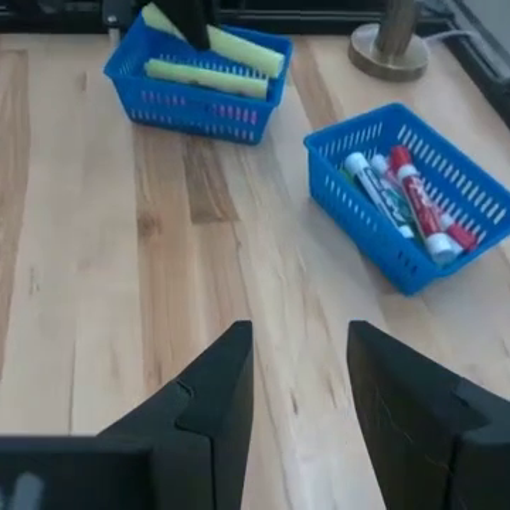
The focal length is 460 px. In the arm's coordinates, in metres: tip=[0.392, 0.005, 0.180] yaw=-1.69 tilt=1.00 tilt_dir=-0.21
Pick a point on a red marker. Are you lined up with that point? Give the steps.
Red marker: at (439, 245)
Where the gripper would land if lowered vertically: (228, 488)
Offset right in the picture ≈ 0.147 m
Offset up in the picture ≈ 0.159 m
Picture right, in the arm's axes = (cos(yaw), sin(yaw)) = (cos(-1.69), sin(-1.69)) = (-0.119, -0.993)
Picture up, in the arm's axes = (-sin(yaw), cos(yaw)) = (0.993, -0.119)
Move = offset right * picture right + offset up * picture up = 0.147 * (-0.119, -0.993) + 0.159 * (0.993, -0.119) = (0.140, -0.165) m
Goal = tip + move = (0.392, 0.005) + (0.140, -0.165) = (0.532, -0.160) m
Length of the move = sqrt(0.140^2 + (-0.165)^2) = 0.216 m
Lined up (within 0.02 m)? 0.216 >= 0.02, so no
